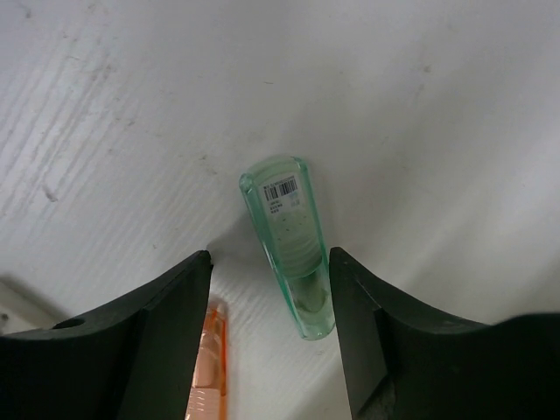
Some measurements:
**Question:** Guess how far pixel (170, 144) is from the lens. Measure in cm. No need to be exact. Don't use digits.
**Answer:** fourteen centimetres

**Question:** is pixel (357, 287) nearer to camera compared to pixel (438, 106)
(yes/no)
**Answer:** yes

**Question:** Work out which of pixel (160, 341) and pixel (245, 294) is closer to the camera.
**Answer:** pixel (160, 341)

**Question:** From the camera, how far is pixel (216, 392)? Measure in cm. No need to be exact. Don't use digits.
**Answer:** sixteen centimetres

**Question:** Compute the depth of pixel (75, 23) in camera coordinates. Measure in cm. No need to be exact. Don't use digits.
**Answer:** twelve centimetres

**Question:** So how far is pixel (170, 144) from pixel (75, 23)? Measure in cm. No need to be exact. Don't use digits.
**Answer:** five centimetres

